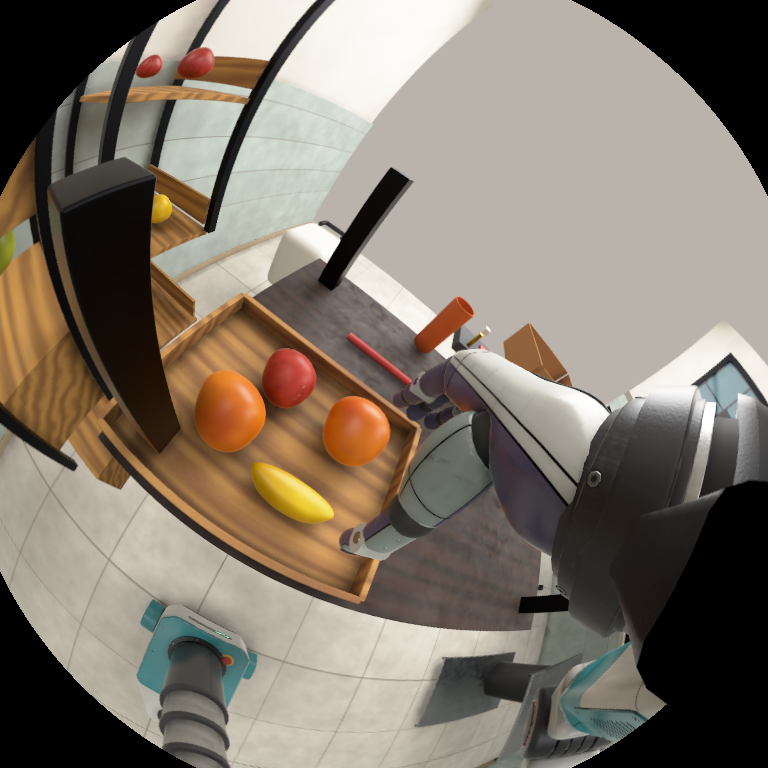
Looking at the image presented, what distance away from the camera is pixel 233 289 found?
1.350 metres

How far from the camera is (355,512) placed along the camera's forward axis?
315 mm

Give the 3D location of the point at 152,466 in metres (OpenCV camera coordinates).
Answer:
(-0.259, 0.092, 0.195)

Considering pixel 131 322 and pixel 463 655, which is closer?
pixel 131 322

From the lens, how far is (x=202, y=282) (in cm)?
123.1

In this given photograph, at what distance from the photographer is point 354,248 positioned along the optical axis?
477 millimetres

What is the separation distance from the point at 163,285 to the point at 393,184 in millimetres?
1082

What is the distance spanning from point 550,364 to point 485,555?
0.492 meters

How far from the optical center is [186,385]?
0.263 meters

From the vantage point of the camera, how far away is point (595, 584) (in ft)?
0.081

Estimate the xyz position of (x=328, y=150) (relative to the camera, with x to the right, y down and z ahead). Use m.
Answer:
(-0.421, -1.770, 1.353)

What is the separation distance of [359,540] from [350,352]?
1.371 feet

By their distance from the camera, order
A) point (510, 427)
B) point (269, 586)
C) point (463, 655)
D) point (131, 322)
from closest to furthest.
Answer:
point (510, 427) < point (131, 322) < point (269, 586) < point (463, 655)

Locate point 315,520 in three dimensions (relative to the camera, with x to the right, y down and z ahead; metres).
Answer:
(-0.076, 0.152, 0.252)

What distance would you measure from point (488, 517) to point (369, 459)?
364 millimetres

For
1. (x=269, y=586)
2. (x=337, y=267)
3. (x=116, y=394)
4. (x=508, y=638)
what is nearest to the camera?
(x=116, y=394)

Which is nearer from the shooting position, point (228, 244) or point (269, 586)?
point (269, 586)

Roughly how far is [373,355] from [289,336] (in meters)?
0.189

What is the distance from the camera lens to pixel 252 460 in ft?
0.901

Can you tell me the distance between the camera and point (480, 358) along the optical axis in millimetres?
105

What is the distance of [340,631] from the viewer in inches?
29.73

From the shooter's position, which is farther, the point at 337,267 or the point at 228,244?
the point at 228,244

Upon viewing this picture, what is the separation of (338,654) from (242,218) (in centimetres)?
246.5
